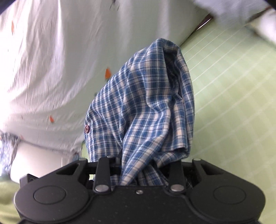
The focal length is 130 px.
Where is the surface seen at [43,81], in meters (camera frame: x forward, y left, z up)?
(0.407, 0.404, 0.157)

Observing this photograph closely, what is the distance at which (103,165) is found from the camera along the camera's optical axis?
8.1 centimetres

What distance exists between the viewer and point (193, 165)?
8.3 centimetres

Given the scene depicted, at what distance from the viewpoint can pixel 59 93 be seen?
1.555ft

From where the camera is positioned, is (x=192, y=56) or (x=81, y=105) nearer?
(x=192, y=56)

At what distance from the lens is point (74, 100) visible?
0.54m

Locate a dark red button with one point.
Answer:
[86, 128]

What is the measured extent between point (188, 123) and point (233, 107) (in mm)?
205

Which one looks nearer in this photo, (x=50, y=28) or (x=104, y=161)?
(x=104, y=161)

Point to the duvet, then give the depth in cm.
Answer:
(42, 59), 32.9 cm

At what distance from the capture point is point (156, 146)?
82mm

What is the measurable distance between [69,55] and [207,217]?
478mm

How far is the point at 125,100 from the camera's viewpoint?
9.9cm

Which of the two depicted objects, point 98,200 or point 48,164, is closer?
point 98,200

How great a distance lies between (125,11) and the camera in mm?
268

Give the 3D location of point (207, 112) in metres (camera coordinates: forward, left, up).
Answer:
(0.265, -0.150, 0.016)

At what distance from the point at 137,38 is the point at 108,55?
0.11 m

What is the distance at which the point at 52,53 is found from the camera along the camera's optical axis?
32.1 cm

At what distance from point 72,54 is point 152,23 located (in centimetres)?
27.7
